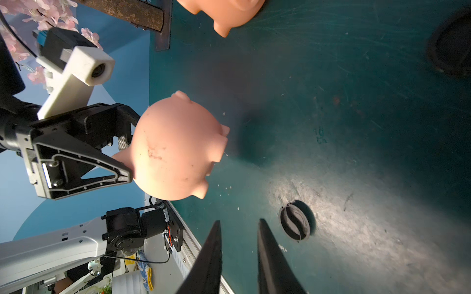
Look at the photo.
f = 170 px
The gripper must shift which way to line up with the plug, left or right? right
